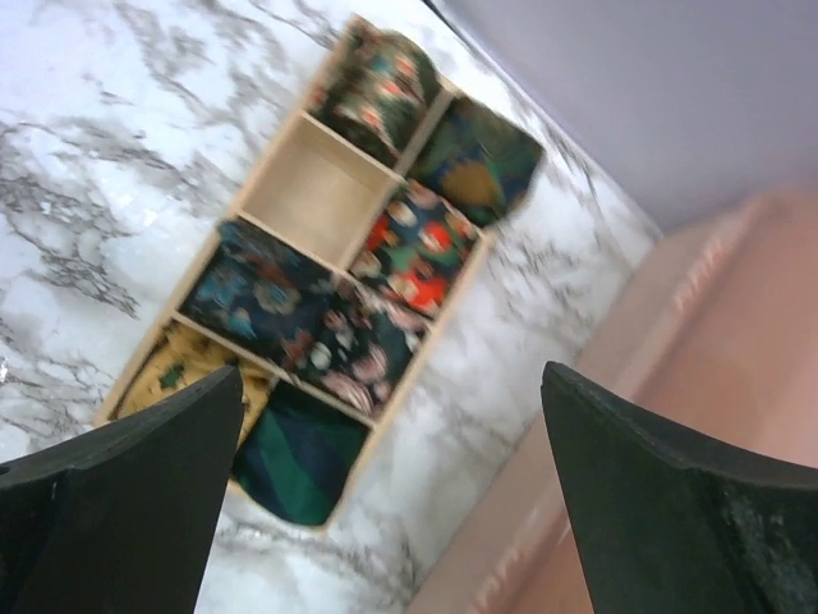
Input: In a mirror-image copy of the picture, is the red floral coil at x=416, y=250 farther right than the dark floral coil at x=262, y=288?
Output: no
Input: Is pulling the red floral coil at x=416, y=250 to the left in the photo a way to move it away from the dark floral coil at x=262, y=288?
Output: no
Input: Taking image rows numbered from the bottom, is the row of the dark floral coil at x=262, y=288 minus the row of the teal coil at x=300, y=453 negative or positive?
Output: positive
